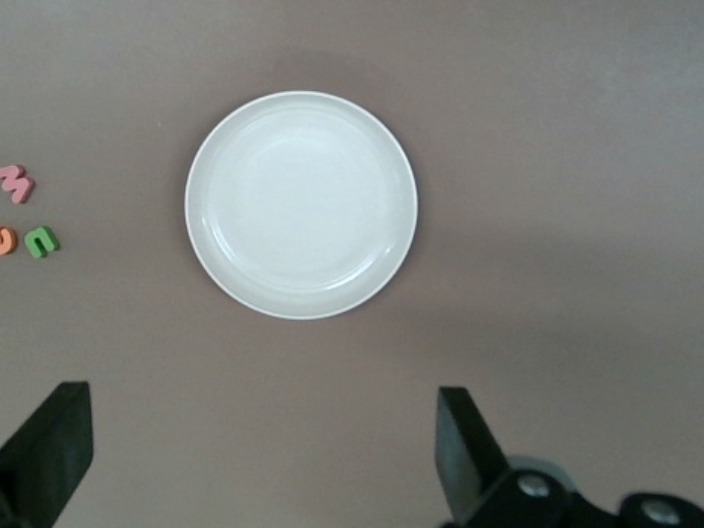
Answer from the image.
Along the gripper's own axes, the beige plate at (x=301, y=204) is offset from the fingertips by 9 millimeters right, 1 millimeter up and 358 millimeters forward.
